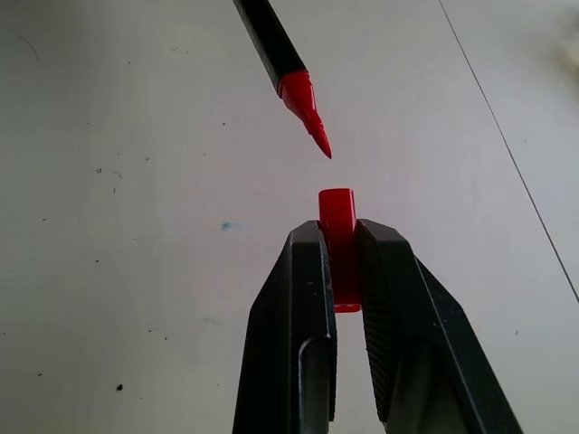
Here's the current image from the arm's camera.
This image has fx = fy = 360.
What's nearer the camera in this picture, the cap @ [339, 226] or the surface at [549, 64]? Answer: the cap @ [339, 226]
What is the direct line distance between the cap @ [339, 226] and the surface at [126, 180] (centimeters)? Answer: 12.1 centimeters
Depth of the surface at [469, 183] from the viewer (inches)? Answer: 8.5 inches
